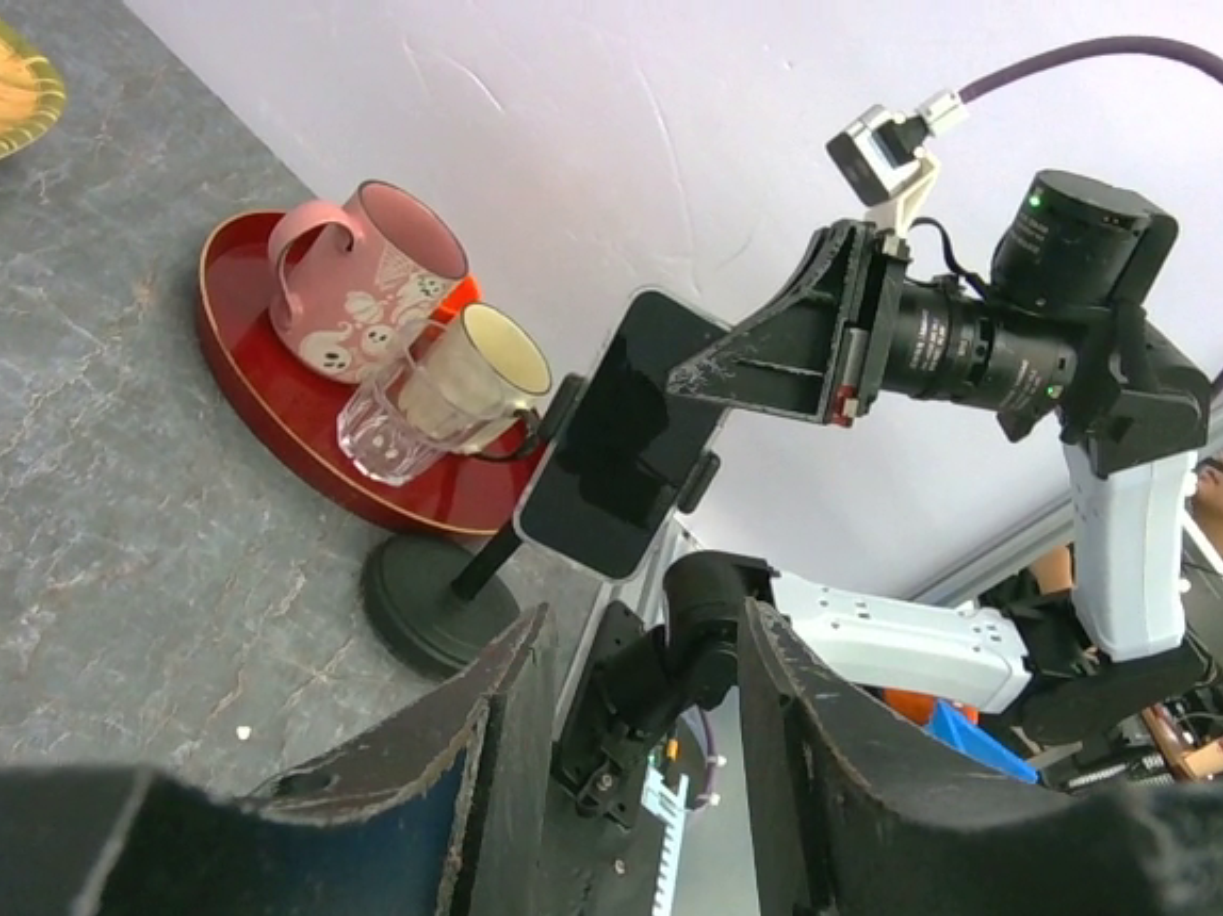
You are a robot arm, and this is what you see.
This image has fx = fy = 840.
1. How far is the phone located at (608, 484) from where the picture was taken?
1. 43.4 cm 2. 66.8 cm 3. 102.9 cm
1
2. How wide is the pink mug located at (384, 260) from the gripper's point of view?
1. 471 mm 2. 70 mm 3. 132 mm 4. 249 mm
3
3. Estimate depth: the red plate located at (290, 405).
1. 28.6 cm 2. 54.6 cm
2
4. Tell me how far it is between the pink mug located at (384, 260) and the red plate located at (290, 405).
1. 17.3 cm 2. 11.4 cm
2
